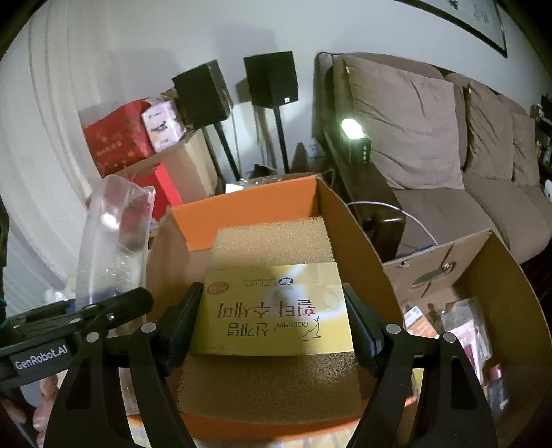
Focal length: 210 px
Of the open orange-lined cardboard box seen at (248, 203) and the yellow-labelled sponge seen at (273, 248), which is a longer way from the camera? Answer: Probably the open orange-lined cardboard box.
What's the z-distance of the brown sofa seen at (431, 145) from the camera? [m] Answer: Maybe 0.589m.
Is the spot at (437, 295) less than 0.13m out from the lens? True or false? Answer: false
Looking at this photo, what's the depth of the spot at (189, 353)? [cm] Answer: Estimated at 7.5cm.
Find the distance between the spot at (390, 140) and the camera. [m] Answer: I'd say 0.600m.
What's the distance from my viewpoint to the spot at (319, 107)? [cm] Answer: The spot at (319, 107) sits about 83.7cm away.
